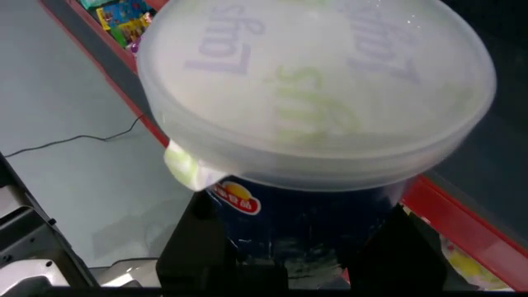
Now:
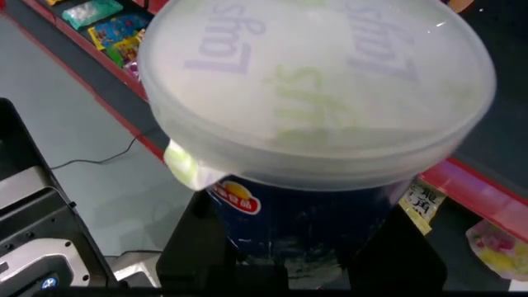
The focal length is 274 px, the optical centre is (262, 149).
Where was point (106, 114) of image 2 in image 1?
[114, 94]
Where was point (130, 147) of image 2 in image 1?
[134, 126]
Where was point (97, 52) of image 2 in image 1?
[103, 32]
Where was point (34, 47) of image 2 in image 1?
[55, 27]
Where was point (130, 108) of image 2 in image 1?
[136, 90]
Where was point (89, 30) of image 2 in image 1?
[97, 10]
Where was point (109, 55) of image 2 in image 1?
[113, 36]
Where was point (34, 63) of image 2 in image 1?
[54, 42]
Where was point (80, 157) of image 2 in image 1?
[86, 134]
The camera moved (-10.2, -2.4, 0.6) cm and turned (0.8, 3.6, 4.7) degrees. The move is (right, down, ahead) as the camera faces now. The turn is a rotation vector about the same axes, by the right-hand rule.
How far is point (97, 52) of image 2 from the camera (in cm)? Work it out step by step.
Match in image 1: (103, 32)
Lens distortion: small
Corrected for the turn = (103, 32) rotated by (-0.8, -3.6, -4.7) degrees = (71, 46)
Shift in x = 71 - 97 = -26 px
Pixels from centre = 71 - 262 = -191 px
Depth = (focal length · move right - pixels from centre · move ahead) / shift = (274 · (-10.2) - (-191) · 0.6) / (-26) = (-2794.8 - (-114.6)) / (-26) = -2680.2 / (-26) = 103.1 cm
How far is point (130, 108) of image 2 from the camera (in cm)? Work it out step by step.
Match in image 1: (136, 90)
Lens distortion: small
Corrected for the turn = (136, 90) rotated by (-0.8, -3.6, -4.7) degrees = (110, 104)
Shift in x = 110 - 130 = -20 px
Pixels from centre = 110 - 262 = -152 px
Depth = (focal length · move right - pixels from centre · move ahead) / shift = (274 · (-10.2) - (-152) · 0.6) / (-20) = (-2794.8 - (-91.2)) / (-20) = -2703.6 / (-20) = 135.2 cm
